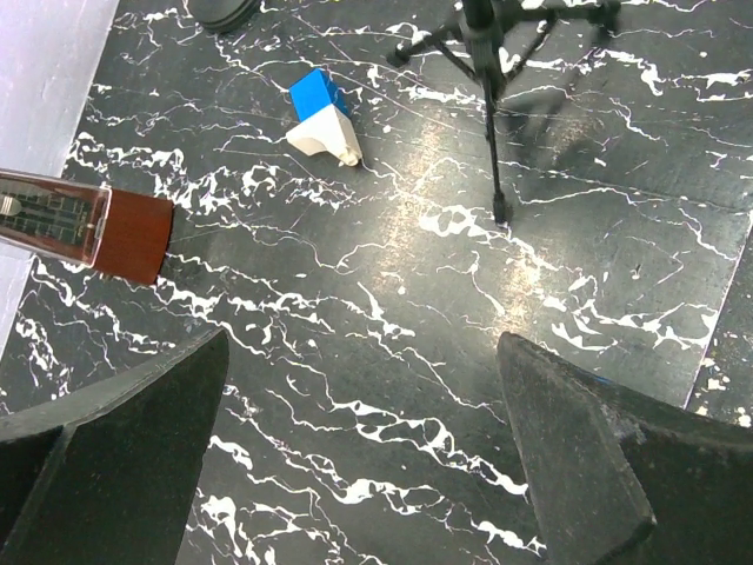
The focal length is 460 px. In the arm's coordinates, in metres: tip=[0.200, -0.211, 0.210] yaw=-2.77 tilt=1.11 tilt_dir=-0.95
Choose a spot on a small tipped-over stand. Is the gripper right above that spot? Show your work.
Small tipped-over stand: pixel (482, 24)
Going straight down, the gripper lands at: (486, 358)
Gap right in the picture ≈ 0.031 m
Gap up in the picture ≈ 0.156 m
Picture right, in the arm's axes = (cos(yaw), sin(yaw)) = (cos(-2.77), sin(-2.77)) = (-0.932, -0.363)
Picture up, in the arm's axes = (-sin(yaw), cos(yaw)) = (0.363, -0.932)
Move = gap right × picture right + gap up × picture up = 0.031 × (-0.932, -0.363) + 0.156 × (0.363, -0.932) = (0.028, -0.157) m
Goal = tip + move = (0.200, -0.211) + (0.028, -0.157) = (0.228, -0.368) m
Length of the move = √(0.028² + (-0.157)²) = 0.159 m
Lined up (within 0.02 m)? 0.159 ≥ 0.02, so no
